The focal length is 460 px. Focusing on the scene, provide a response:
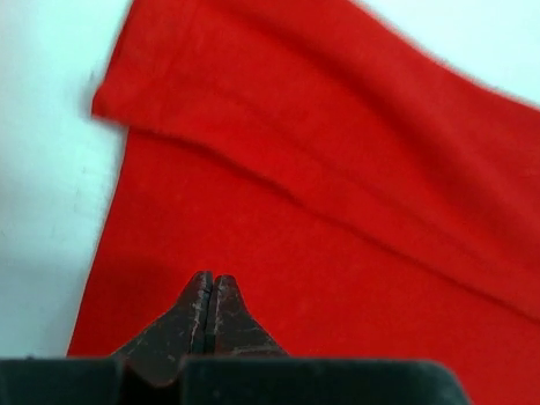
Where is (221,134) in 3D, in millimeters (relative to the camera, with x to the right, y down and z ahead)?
(-20, -28, 190)

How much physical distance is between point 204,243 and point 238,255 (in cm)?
1.6

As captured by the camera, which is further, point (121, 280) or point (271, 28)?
point (271, 28)

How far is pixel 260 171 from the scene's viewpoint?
7.73 inches

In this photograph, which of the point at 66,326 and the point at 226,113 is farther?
the point at 226,113

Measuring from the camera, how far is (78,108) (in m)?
0.173

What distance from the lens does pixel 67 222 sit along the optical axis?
0.168m

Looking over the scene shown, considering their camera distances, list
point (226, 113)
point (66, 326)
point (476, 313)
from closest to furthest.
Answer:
point (66, 326) < point (226, 113) < point (476, 313)

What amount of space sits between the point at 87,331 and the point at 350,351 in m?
0.118

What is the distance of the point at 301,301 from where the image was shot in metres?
0.202

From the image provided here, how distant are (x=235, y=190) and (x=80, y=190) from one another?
62 millimetres

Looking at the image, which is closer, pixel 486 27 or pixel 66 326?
pixel 66 326

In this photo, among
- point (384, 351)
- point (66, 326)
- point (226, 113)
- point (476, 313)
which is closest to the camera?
point (66, 326)

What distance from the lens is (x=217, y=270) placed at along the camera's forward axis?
0.189 m

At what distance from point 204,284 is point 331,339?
99 millimetres

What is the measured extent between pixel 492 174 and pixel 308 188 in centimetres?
10.6

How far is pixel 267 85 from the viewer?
0.199 metres

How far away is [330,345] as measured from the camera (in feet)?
0.679

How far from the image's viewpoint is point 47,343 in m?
0.162

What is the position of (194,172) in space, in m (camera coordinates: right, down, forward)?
(-0.031, -0.012, 0.186)

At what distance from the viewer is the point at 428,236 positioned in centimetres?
22.7

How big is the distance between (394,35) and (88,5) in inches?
5.57

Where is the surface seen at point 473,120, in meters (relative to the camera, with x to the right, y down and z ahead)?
(0.104, -0.041, 0.244)
